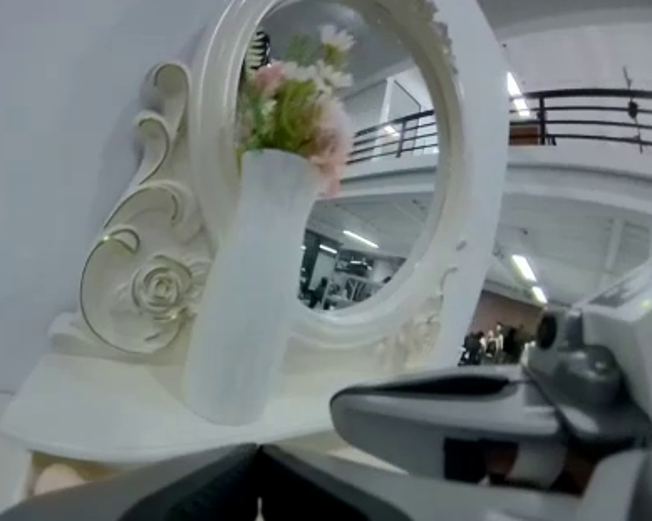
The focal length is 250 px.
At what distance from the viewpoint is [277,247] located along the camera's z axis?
20.4 centimetres

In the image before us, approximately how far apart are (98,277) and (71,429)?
149mm

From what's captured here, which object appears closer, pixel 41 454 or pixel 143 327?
pixel 41 454

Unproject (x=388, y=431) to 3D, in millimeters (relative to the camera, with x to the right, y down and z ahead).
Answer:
(34, 78, 104)

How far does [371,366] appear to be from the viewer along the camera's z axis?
46.5 cm

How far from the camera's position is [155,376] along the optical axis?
0.675 ft

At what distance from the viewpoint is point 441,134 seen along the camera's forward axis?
0.564 meters

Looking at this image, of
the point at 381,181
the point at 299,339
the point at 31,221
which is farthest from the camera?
the point at 381,181

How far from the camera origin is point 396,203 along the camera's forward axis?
4.169m

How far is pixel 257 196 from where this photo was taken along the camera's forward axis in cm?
20.5

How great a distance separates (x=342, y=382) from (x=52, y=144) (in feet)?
1.688

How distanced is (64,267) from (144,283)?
110 millimetres

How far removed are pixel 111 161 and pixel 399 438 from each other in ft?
1.150

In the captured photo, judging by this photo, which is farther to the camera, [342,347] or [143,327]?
[342,347]

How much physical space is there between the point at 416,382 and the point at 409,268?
41.8 centimetres

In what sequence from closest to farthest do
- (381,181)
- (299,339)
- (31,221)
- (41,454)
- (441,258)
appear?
(41,454), (31,221), (299,339), (441,258), (381,181)

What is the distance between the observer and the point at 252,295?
192 mm

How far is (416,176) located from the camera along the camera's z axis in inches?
142.97

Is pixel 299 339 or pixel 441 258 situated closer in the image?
pixel 299 339

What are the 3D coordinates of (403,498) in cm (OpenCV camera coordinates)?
(2.4, 5.7, 4.8)

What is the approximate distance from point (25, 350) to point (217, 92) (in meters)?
0.369

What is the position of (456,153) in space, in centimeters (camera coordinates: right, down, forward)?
(28.3, -23.3, 54.4)

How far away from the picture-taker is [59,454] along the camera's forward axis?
0.244 ft
